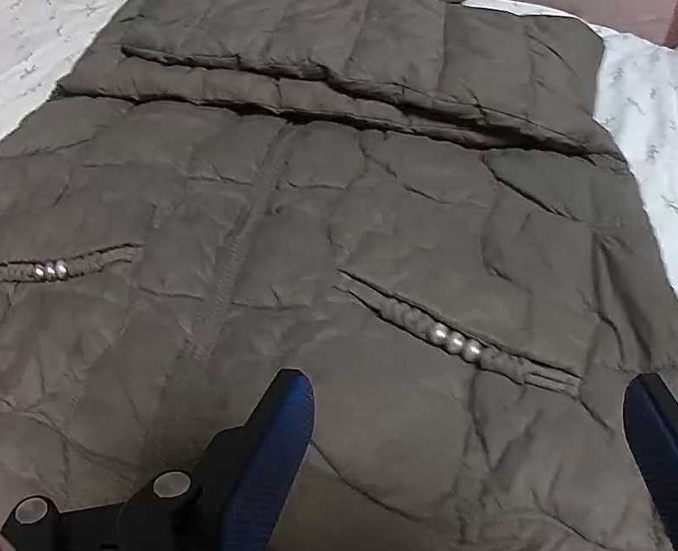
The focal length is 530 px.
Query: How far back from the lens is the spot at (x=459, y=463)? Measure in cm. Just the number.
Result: 22.5
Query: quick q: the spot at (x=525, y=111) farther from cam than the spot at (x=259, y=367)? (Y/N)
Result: Y
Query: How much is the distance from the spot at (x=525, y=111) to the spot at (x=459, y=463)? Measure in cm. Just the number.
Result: 26.3
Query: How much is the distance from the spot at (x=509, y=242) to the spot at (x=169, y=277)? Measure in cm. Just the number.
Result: 20.1
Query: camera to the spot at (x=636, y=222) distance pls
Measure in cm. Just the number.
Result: 29.9
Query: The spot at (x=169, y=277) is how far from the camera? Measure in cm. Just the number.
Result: 29.4
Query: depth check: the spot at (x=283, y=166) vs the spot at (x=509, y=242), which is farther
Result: spot at (x=283, y=166)
